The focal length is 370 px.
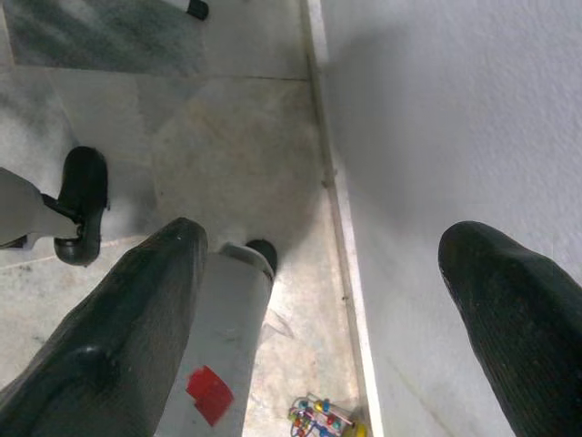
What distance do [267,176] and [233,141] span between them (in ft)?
0.274

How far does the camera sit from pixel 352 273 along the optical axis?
1.894 ft

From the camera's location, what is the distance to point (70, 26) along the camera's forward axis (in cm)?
61.2

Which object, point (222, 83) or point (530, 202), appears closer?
point (530, 202)

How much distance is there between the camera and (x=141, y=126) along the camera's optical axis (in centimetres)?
62.6

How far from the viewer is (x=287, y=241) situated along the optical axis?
25.43 inches

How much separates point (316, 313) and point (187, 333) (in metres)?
0.590

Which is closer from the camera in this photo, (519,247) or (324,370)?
(519,247)

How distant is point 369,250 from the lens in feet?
1.596

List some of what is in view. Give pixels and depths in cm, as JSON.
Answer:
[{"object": "white wall", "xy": [455, 119], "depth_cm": 21.4}, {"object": "pale marble floor", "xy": [226, 155], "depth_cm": 63.3}]

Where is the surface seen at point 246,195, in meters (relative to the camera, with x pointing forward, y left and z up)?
(0.638, 0.078, 0.032)

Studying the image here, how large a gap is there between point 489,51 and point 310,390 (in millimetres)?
636

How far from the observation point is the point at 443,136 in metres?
0.232

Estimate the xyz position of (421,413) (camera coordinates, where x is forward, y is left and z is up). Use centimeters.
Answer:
(37.9, -13.4, -20.6)

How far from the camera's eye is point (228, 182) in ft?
2.087

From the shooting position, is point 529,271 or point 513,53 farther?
point 513,53

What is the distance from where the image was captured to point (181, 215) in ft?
2.092

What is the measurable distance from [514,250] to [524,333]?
0.018 metres
